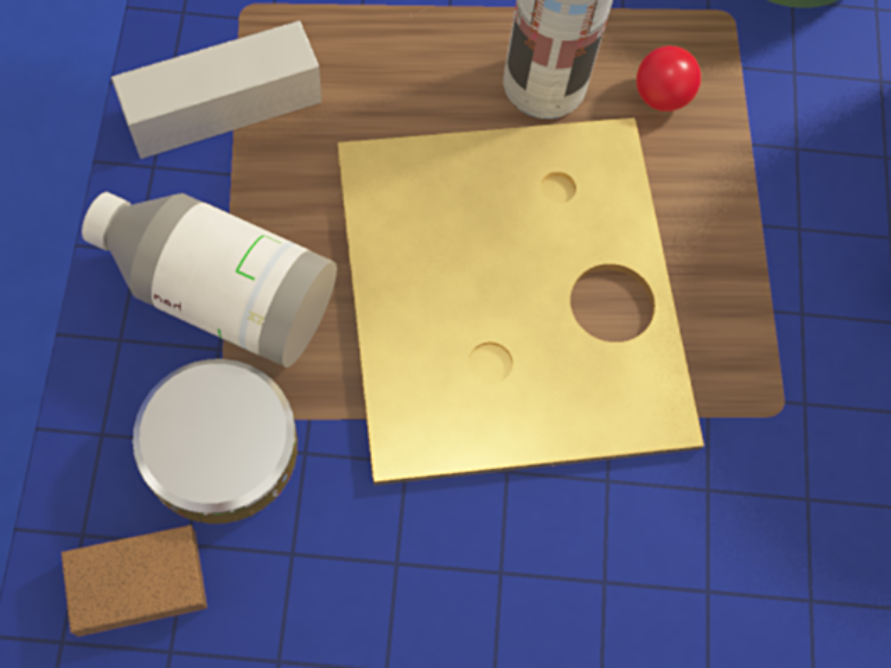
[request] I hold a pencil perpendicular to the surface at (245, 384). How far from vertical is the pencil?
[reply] 0°
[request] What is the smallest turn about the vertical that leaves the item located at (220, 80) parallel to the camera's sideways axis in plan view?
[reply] 22°
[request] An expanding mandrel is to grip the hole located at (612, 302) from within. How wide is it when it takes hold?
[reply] 5.0 centimetres
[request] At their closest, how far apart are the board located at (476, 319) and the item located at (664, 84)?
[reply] 1.1 centimetres
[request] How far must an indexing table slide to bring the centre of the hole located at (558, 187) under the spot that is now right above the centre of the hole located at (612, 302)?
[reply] 8.1 centimetres
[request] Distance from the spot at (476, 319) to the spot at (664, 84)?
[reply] 18.7 centimetres
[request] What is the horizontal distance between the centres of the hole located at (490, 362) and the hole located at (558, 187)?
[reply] 12.2 centimetres
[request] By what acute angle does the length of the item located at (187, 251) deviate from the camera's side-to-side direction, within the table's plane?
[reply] 25°
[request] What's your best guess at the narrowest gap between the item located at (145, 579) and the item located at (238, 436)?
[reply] 0.5 centimetres
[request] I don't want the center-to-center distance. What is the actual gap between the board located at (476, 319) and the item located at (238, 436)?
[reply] 3.9 centimetres
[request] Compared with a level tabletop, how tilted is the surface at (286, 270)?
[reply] 12°
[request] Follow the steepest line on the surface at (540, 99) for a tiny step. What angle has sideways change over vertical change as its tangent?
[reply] 0°
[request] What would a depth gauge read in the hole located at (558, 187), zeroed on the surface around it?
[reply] 0.5 centimetres
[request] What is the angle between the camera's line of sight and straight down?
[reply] 22°
